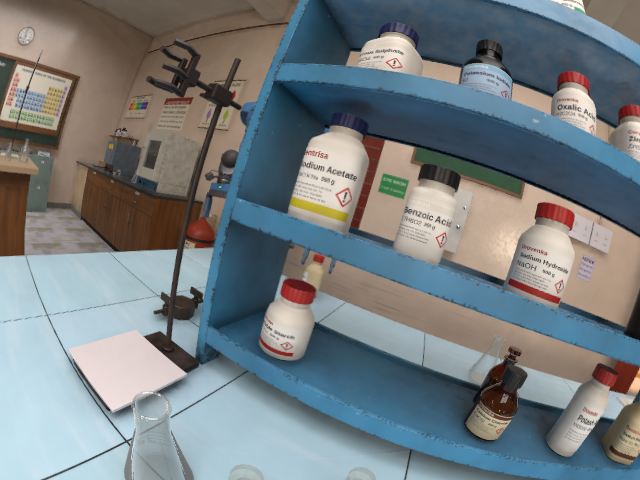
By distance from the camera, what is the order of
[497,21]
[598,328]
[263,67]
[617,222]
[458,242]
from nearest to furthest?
[598,328] → [497,21] → [617,222] → [458,242] → [263,67]

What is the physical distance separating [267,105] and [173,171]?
2.597m

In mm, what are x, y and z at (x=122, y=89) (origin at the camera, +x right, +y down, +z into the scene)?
(-3586, -2733, 3583)

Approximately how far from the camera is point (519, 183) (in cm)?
170.1

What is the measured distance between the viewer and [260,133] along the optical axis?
1.294 ft

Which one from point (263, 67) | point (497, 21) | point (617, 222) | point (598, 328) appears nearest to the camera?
point (598, 328)

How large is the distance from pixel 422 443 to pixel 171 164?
114.31 inches

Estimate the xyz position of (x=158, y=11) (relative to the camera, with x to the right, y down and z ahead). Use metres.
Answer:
(-2.514, -3.558, 2.715)

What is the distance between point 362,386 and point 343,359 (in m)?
0.081

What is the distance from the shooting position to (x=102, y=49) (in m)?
2.842

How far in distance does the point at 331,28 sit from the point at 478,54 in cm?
29.3

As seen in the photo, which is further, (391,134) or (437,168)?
(391,134)

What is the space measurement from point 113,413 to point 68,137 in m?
5.164

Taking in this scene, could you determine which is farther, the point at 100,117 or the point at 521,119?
the point at 100,117

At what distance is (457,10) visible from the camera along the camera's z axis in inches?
11.84

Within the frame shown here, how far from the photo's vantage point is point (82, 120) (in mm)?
3133

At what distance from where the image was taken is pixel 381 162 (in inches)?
84.05

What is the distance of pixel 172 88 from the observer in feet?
0.849

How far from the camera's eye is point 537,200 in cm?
165.6

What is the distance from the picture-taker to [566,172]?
0.295m

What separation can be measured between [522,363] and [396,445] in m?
2.127

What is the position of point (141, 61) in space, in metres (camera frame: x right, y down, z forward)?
(-3.343, -3.343, 3.643)

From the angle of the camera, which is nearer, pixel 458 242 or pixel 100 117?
pixel 458 242
